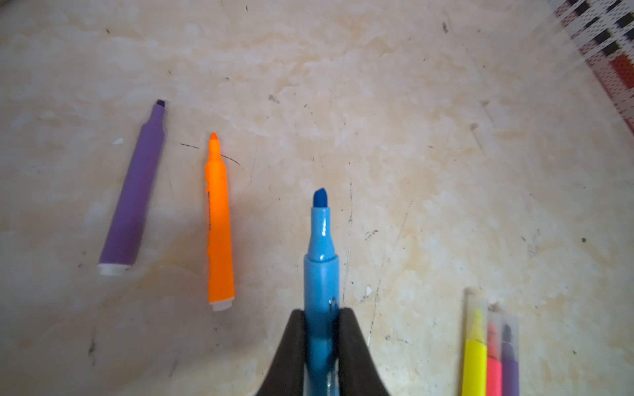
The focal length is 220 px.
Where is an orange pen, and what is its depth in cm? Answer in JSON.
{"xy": [218, 223], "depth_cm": 15.4}
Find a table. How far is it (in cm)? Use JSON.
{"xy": [446, 137], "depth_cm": 26.9}
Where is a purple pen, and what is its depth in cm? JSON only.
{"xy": [136, 192], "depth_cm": 14.7}
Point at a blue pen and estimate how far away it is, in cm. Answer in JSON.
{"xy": [321, 268], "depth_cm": 8.4}
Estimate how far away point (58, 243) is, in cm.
13.7
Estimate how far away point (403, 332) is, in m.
0.182
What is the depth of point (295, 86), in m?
0.227
